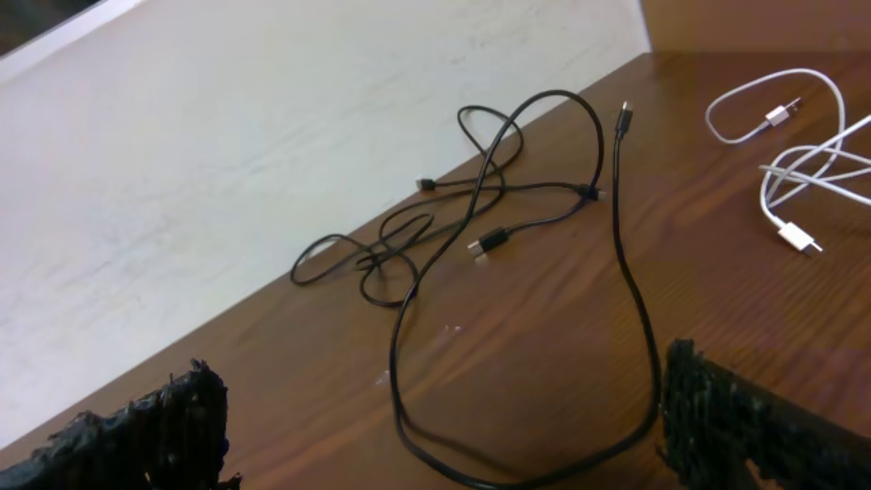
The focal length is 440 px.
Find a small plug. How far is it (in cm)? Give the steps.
Position in the image: (494, 238)
Edge pixels: (469, 251), (507, 232)
Apparent size = sqrt((507 - 469)^2 + (251 - 232)^2) = 42 px
True size: about 4.2 cm
Distance = focal length * true size / apparent size = 440 * 4.2 / 42 = 44.0 cm
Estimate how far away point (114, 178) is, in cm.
51.8
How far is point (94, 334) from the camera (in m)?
0.574
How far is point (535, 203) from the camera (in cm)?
46.9
